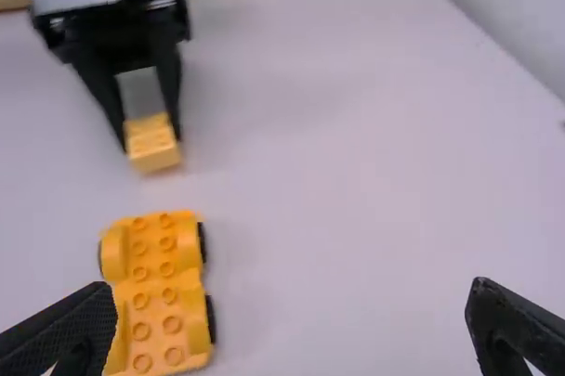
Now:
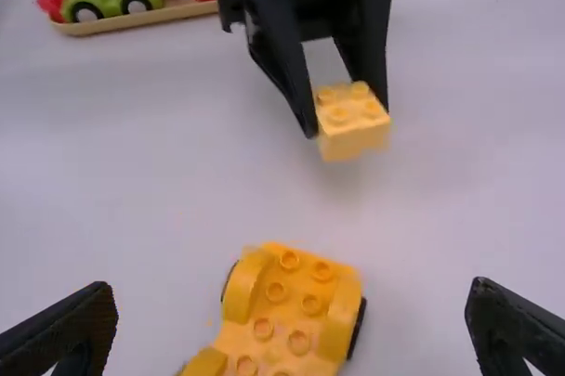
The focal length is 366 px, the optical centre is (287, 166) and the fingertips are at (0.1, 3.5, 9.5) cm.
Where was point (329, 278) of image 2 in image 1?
[172, 223]
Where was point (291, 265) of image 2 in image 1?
[141, 225]
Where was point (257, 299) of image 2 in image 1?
[129, 257]
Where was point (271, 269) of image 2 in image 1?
[132, 233]
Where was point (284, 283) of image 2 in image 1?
[142, 239]
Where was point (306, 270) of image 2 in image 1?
[153, 224]
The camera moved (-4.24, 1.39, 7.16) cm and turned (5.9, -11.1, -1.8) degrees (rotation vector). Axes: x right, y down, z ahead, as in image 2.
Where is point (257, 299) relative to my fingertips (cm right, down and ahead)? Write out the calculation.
Match in image 1: (129, 257)
Lens distortion: small
Without the rotation = (129, 257) rotated by (-5.9, 11.1, 1.8) degrees = (201, 287)
Shift in x = 201 - 257 = -56 px
Pixels from centre = 201 - 287 = -86 px
Depth = (focal length * move right - pixels from centre * move ahead) / shift = (366 * (-4.24) - (-86) * 7.16) / (-56) = (-1551.84 - (-615.76)) / (-56) = -936.08 / (-56) = 16.7 cm
Right of the camera = (x - centre x) * depth / focal length = (257 - 287) * 16.7 / 366 = -1.4 cm
Down from the camera = (y - centre y) * depth / focal length = (299 - 166) * 16.7 / 366 = 6.1 cm
From the fingertips = (right, down, depth) - fingertips = (-1.4, 6.1, 16.7) - (0.1, 3.5, 9.5) = (-1.5, 2.6, 7.2) cm
Is that point where the fingertips would close? no
